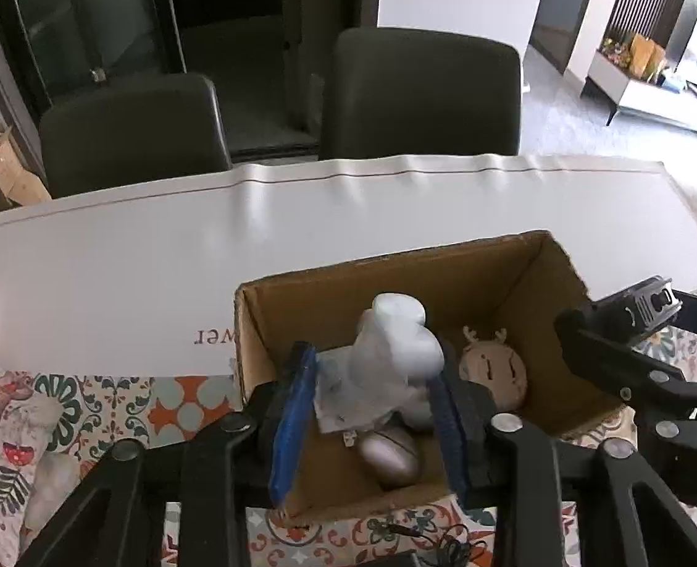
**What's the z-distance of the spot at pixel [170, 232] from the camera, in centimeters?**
45.4

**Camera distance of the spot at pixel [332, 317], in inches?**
11.4

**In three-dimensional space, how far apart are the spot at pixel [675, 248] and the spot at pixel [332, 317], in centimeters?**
57.4

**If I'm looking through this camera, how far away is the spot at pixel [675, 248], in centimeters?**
45.0

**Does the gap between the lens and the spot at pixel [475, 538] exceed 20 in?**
no

